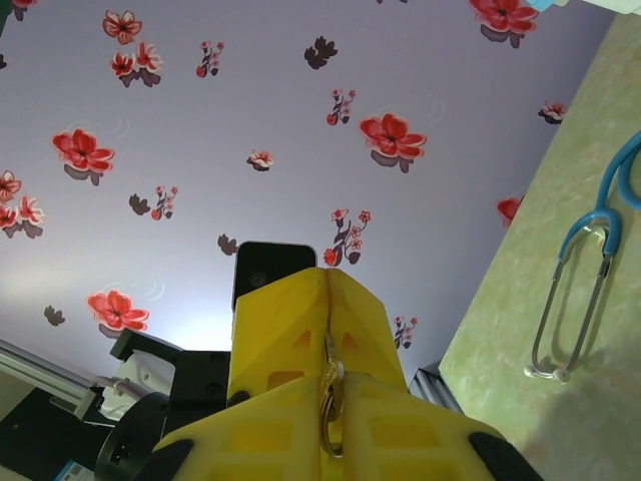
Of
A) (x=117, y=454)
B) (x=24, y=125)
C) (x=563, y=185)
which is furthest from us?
(x=24, y=125)

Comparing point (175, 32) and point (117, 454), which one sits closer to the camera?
point (117, 454)

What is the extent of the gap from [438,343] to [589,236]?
351 mm

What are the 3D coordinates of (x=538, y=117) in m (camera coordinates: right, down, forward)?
(0.366, -0.210, 0.658)

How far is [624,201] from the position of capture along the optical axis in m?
0.369

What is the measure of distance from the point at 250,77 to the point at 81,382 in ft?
2.112

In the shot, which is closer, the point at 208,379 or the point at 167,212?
the point at 208,379

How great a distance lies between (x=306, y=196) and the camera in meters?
0.687

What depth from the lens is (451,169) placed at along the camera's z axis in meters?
0.672

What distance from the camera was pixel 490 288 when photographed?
1.880 feet

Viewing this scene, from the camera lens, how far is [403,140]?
672mm

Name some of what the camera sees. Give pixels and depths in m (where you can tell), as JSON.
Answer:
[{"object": "key", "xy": [328, 339], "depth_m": 0.100}, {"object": "padlock", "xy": [329, 421]}]

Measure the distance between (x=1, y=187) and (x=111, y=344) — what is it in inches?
13.94

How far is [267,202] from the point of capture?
0.691 metres

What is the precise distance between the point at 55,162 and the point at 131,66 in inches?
8.84

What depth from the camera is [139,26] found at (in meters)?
0.682

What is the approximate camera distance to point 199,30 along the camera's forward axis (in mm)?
677

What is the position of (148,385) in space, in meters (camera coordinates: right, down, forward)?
(-0.158, 0.130, 0.349)
